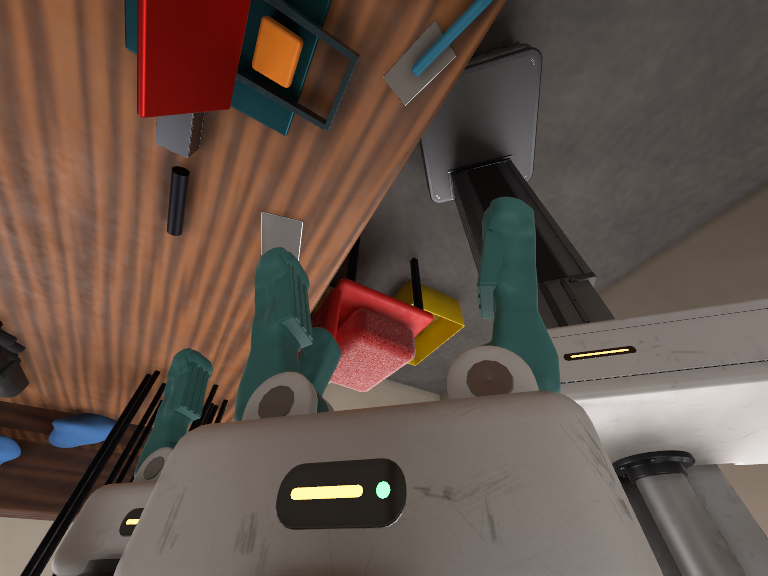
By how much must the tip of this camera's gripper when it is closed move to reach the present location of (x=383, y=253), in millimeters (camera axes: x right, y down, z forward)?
(-4, -184, 1636)

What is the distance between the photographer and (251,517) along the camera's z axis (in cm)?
4.3

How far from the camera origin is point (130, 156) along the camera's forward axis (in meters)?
0.51

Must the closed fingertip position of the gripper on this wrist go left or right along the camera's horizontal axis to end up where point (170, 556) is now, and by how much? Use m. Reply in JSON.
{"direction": "left", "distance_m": 0.032}

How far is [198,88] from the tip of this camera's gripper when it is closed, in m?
0.37

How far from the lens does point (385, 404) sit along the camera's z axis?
261.6 cm

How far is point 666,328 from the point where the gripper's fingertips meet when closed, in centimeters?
32.1

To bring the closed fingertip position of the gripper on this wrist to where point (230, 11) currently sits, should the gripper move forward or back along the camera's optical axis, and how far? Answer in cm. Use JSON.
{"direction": "forward", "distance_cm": 19.8}

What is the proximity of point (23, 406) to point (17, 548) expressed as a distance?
0.61 meters

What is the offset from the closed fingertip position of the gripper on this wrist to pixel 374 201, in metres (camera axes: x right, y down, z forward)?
(-0.019, -0.144, 0.440)

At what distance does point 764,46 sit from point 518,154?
3.115 ft

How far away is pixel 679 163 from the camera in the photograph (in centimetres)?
138.0

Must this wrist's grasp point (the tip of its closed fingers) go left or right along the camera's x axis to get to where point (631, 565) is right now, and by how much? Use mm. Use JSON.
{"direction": "right", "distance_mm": 24}

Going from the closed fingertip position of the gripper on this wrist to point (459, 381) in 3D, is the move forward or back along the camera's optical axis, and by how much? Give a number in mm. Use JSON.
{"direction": "back", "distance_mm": 57}

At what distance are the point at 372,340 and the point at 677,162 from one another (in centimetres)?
160.6

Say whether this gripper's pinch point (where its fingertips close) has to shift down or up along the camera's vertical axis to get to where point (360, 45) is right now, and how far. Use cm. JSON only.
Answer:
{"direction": "up", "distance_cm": 30.6}

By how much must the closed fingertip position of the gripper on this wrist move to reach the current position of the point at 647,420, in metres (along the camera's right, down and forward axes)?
(0.261, 0.149, 0.178)

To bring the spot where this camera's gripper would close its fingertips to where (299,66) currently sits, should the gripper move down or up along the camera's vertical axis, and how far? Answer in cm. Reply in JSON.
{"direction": "up", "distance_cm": 28.5}

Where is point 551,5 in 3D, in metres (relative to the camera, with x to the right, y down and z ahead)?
(0.564, -0.950, 1.013)

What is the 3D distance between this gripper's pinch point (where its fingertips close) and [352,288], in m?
1.19
